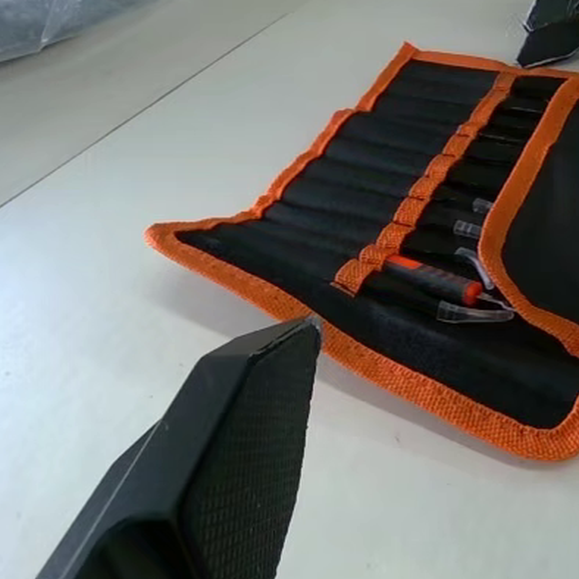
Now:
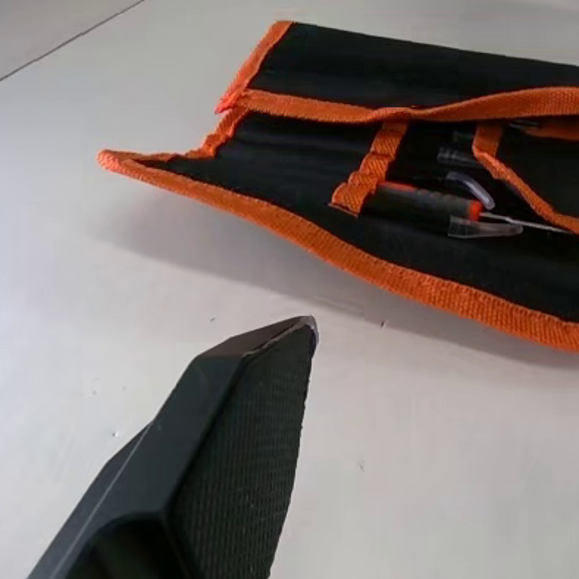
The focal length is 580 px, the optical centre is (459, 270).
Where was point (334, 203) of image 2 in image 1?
moved
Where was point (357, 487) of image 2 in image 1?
[383, 438]
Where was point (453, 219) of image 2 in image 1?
moved
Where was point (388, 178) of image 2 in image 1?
moved
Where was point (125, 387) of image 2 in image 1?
hidden
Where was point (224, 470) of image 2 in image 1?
on the gripper
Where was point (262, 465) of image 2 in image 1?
on the gripper
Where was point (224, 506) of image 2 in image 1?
on the gripper
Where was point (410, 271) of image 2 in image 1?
moved
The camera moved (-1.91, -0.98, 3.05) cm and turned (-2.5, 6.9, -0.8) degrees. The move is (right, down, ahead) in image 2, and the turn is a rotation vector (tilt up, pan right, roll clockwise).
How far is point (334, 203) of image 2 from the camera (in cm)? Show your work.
Match in image 1: it moved, so can't triangulate
Depth: about 19.2 cm
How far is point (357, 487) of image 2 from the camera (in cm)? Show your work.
Match in image 1: (383, 438)
Lens distortion: small
With the camera's turn undone = (383, 438) rotated by (2.5, -6.9, 0.8) degrees = (310, 413)
Disparity in y = 413 - 487 = -74 px
Pixels from centre = 413 - 270 = 143 px
Depth = (focal length * move down - pixels from centre * move ahead) / disparity = (580 * (-0.98) - 143 * 3.05) / (-74) = (-568.4 - 436.15) / (-74) = -1004.55 / (-74) = 13.6 cm
